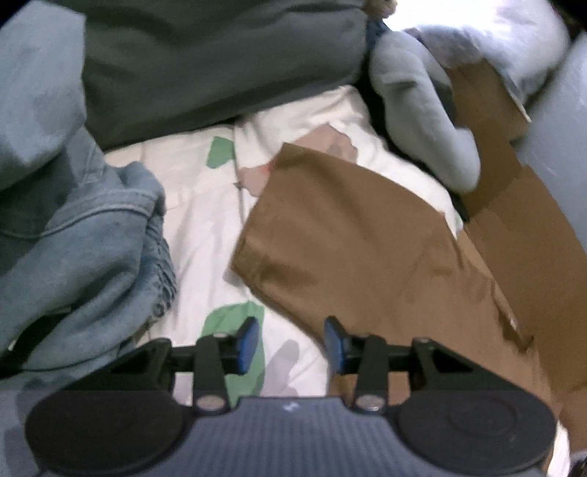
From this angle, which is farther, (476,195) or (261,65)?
(476,195)

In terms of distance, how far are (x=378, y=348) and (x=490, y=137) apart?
47.0 cm

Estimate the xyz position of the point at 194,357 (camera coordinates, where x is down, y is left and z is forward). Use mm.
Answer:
(37, 34, 85)

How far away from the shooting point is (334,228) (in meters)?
0.223

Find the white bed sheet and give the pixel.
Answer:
(197, 221)

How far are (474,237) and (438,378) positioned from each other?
0.441 m

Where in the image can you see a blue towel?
[92,239]

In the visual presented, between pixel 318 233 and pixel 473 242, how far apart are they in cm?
35.6

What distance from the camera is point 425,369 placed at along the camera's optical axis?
0.070m

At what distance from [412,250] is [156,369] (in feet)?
0.754

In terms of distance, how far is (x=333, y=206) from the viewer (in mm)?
229

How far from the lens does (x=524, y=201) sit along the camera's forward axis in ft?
1.051

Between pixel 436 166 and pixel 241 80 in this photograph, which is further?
pixel 436 166

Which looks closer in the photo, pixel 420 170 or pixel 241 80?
pixel 241 80

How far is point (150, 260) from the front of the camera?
0.470 feet

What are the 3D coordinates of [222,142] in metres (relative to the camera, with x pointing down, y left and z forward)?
(-0.121, 0.081, 0.284)

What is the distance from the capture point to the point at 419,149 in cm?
31.2

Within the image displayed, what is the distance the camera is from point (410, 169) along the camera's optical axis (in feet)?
1.063

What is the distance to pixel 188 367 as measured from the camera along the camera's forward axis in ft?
0.282
